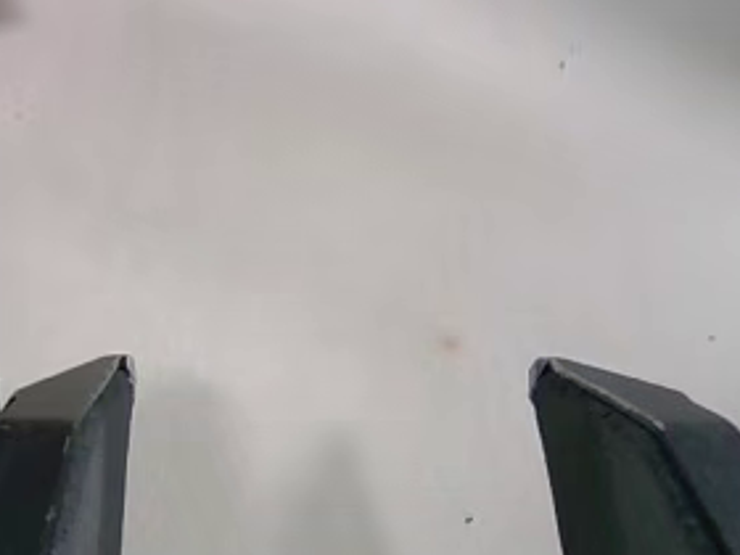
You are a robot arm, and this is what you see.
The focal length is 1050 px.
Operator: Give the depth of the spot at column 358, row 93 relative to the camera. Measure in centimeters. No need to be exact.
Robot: 17 cm, roughly.
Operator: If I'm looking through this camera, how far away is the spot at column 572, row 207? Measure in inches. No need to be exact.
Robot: That's 7 in.
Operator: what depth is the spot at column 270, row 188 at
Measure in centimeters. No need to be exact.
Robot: Somewhere near 16 cm.
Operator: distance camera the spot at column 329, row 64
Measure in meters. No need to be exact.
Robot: Close to 0.18 m.
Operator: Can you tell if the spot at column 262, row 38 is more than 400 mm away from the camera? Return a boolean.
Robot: False
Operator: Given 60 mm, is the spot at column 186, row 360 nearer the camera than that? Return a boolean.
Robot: False
